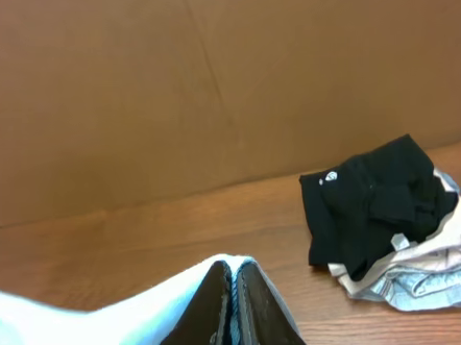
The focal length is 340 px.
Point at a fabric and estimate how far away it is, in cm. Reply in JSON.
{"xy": [375, 198], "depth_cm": 57.4}
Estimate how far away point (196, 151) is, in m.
0.830
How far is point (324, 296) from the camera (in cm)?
63.7
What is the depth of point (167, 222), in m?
0.887
